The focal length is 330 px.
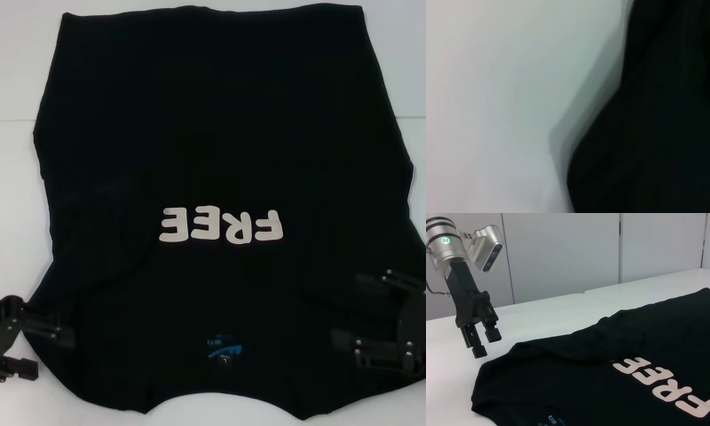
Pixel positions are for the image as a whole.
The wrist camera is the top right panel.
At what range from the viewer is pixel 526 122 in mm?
166

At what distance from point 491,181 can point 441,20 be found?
0.074m

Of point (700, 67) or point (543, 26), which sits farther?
point (700, 67)

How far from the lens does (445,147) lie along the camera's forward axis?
0.141m

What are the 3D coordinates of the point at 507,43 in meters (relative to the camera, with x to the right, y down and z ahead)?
(-0.028, -0.029, 0.156)

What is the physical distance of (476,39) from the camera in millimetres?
146

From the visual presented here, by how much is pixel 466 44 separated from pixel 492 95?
24 mm

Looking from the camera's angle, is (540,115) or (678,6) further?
(678,6)

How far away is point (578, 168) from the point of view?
18.8 cm

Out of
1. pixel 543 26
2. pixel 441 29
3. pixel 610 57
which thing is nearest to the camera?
pixel 441 29

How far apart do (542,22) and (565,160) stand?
0.074 metres

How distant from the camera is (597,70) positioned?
0.195m

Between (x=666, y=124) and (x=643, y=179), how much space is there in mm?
40

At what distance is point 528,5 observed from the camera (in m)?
0.162

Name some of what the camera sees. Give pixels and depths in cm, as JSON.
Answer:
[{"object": "pale table", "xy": [483, 116], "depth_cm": 15.1}]

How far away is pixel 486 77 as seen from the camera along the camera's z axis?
0.493ft

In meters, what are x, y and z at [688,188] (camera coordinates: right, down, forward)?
(0.093, 0.064, 0.259)

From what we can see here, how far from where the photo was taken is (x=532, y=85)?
0.547 ft
